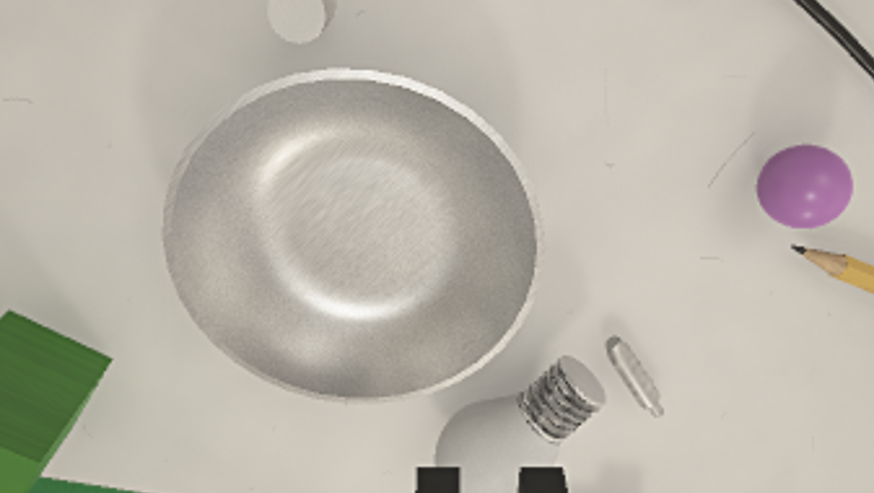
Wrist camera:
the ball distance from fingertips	16 cm.
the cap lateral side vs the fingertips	Left.
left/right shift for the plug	7 cm right.
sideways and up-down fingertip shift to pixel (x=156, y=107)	11 cm left, then 4 cm up.
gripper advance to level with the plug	12 cm.
